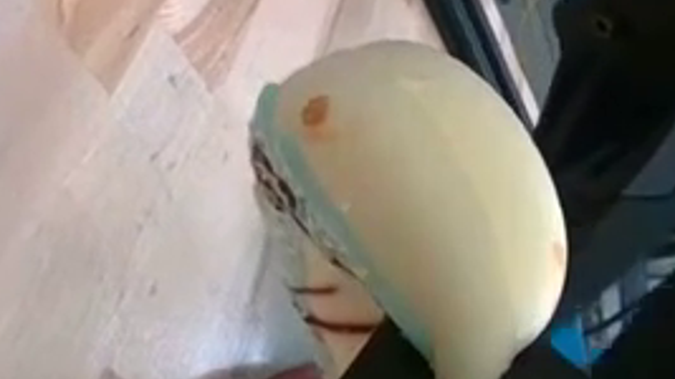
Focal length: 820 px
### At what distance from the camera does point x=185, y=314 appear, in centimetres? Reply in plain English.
Along the camera's viewing axis, point x=185, y=314 is 30.1cm out.

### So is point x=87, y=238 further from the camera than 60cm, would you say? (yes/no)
No

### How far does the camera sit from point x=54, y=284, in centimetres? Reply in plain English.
Point x=54, y=284 lies at roughly 25.1cm from the camera.

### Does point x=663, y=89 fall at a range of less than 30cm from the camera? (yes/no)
Yes

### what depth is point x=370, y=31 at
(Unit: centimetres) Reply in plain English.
Point x=370, y=31 lies at roughly 51.5cm from the camera.

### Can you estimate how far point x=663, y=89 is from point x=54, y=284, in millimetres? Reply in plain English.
The real-world distance between point x=54, y=284 and point x=663, y=89 is approximately 189mm.

